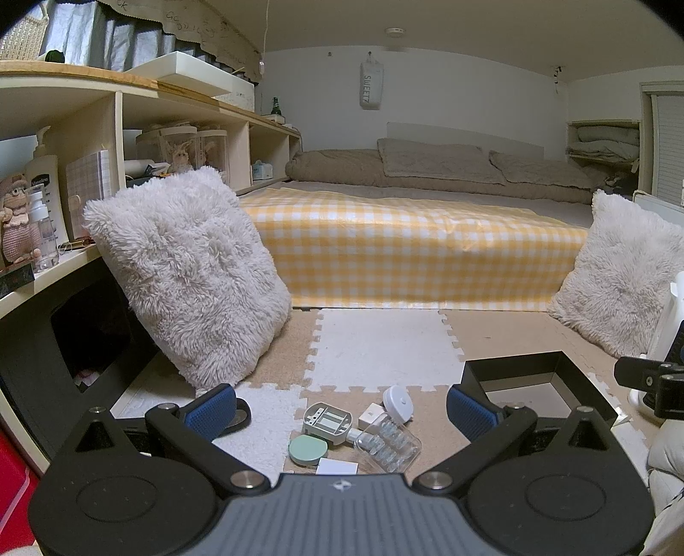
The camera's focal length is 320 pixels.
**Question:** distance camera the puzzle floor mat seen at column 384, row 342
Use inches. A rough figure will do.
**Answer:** ~25 inches.

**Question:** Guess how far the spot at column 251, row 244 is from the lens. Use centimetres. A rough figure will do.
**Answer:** ~58 centimetres.

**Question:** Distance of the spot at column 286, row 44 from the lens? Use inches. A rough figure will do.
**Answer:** ~59 inches.

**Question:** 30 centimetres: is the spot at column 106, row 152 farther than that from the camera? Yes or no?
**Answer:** Yes.

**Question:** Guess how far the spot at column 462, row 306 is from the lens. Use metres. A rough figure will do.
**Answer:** ~0.77 metres.

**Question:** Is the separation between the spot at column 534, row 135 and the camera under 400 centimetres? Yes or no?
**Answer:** Yes.

